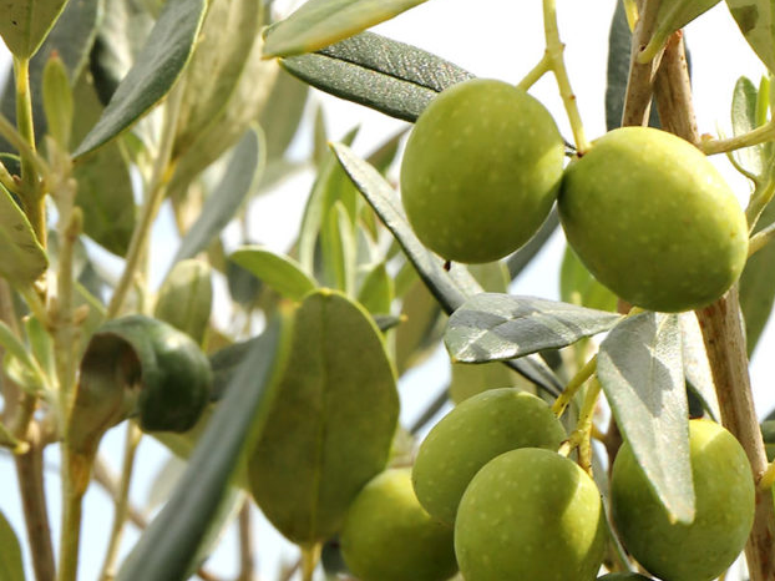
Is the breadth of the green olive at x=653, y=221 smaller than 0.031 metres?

yes

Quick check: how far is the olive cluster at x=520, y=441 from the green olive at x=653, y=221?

roughly 0.044 metres

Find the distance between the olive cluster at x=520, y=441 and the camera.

roughly 0.247 metres

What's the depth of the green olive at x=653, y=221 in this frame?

roughly 0.215 metres

